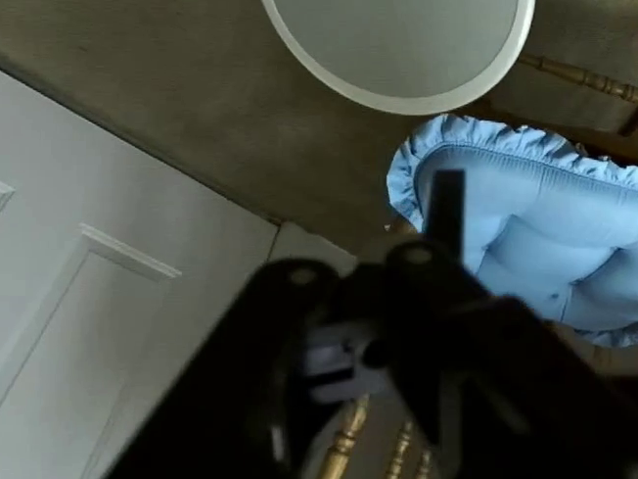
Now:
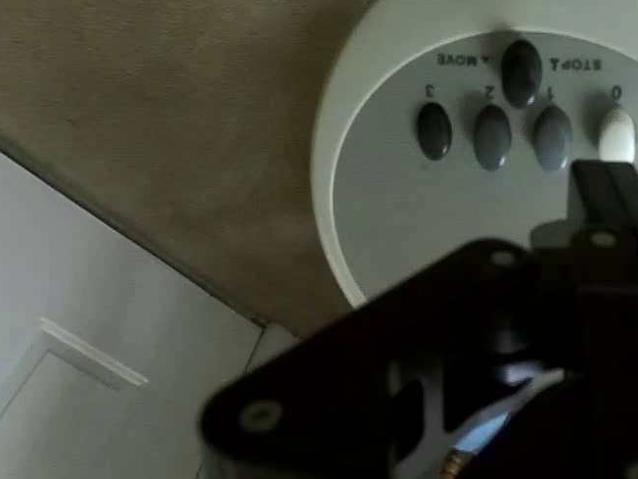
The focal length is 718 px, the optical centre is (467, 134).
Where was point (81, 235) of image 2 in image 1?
[105, 152]
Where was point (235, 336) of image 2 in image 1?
[253, 234]
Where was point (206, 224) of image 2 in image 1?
[216, 134]
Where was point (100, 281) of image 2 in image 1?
[127, 191]
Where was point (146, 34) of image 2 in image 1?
out of view
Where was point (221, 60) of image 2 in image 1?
out of view
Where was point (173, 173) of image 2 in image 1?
[180, 89]
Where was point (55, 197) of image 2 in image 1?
[77, 120]
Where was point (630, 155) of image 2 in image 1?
out of view
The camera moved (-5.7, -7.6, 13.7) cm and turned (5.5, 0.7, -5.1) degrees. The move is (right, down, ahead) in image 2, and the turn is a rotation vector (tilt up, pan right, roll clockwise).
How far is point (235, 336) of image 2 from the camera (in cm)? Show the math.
Match in image 1: (253, 234)
Lens distortion: small
With the camera's turn undone = (253, 234) rotated by (-5.5, -0.7, 5.1) degrees = (228, 285)
Shift in y = 285 - 336 = -51 px
Pixels from centre = 285 - 134 = 151 px
Depth = (focal length × move down - pixels from centre × move ahead) / shift = (718 × (-7.6) - 151 × 13.7) / (-51) = (-5456.8 - 2068.7) / (-51) = -7525.5 / (-51) = 147.6 cm
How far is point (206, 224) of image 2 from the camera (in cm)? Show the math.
Match in image 1: (216, 134)
Lens distortion: small
With the camera's turn undone = (216, 134) rotated by (-5.5, -0.7, 5.1) degrees = (203, 180)
Shift in y = 180 - 224 = -44 px
Pixels from centre = 180 - 134 = 46 px
Depth = (focal length × move down - pixels from centre × move ahead) / shift = (718 × (-7.6) - 46 × 13.7) / (-44) = (-5456.8 - 630.2) / (-44) = -6087 / (-44) = 138.3 cm
